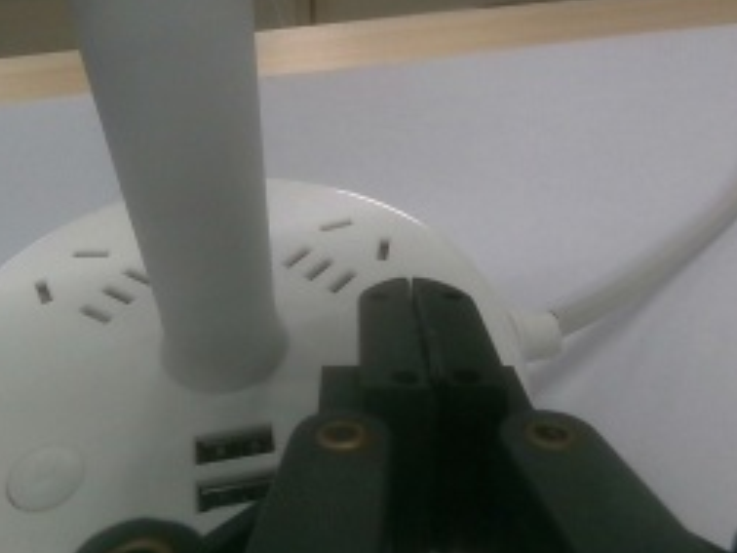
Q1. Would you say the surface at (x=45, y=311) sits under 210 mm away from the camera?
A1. Yes.

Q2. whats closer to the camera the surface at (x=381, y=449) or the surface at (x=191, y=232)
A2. surface at (x=381, y=449)

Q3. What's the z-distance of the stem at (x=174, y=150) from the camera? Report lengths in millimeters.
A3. 84

